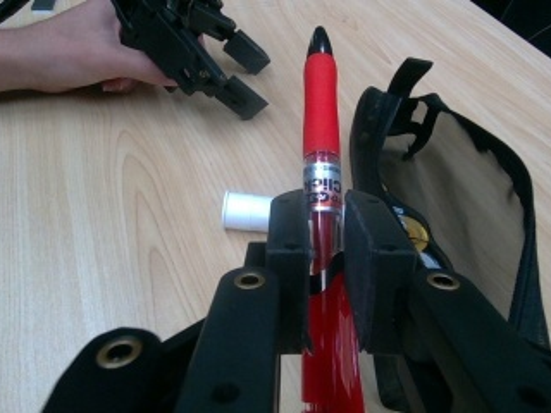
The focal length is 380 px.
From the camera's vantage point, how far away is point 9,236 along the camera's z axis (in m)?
0.247

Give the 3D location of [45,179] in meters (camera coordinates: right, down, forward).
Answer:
(-0.167, -0.019, 0.276)

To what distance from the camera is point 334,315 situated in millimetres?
98

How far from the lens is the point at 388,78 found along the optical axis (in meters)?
0.378

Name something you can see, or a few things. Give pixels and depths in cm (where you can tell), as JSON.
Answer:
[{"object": "red pen", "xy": [321, 112]}, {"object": "white cylinder", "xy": [247, 210], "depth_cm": 24.4}, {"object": "case", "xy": [472, 198], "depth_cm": 29.0}]

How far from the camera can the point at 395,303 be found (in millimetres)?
78

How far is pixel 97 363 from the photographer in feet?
0.186

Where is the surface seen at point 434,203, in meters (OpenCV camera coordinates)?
(0.123, -0.002, 0.284)

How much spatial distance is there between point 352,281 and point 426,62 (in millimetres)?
209

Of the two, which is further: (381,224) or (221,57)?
(221,57)

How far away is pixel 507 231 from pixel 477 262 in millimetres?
41

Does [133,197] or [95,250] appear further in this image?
[133,197]

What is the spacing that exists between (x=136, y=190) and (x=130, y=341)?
230mm

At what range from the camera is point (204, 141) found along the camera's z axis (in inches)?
12.13

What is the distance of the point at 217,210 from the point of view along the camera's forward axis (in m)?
0.269

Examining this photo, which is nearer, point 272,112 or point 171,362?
point 171,362

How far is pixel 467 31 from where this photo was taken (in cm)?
44.8

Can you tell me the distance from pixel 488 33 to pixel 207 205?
0.415 meters
